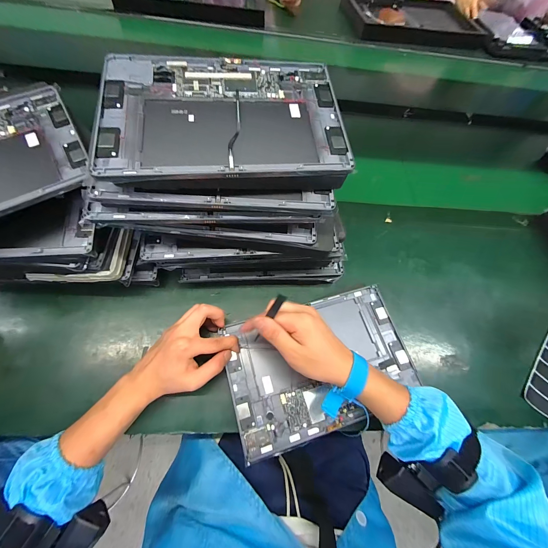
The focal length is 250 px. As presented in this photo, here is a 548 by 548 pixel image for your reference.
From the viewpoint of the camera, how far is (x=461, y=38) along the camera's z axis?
2.652 feet

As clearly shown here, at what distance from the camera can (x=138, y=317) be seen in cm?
37.1

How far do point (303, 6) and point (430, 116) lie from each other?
2.219 ft

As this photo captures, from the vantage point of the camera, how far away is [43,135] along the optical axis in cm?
29.3

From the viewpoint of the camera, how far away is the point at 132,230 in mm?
363

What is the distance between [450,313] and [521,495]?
25.2cm

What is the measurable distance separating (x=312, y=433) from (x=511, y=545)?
0.620 feet

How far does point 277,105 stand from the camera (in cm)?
28.8

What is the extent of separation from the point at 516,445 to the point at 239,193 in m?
0.684

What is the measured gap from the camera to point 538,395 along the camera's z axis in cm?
38.5

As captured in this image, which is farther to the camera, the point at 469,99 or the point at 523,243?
the point at 469,99

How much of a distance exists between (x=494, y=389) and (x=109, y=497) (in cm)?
110.3

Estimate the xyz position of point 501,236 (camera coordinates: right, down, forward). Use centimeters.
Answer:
(43.6, -7.2, 48.1)

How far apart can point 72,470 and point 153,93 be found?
0.409m

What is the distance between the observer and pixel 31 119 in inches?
11.76

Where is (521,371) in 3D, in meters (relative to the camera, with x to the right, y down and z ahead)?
(0.392, 0.155, 0.398)

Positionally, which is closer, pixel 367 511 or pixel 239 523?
pixel 239 523

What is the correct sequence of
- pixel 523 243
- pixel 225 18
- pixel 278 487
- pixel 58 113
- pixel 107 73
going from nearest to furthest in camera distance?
pixel 107 73, pixel 58 113, pixel 278 487, pixel 523 243, pixel 225 18

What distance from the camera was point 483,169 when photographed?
57.0 cm

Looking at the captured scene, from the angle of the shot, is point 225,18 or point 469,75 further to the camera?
point 469,75

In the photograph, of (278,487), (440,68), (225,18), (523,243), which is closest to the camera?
(278,487)

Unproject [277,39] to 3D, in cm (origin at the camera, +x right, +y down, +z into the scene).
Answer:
(1.2, -74.5, 79.9)

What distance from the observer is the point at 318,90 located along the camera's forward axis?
11.82 inches
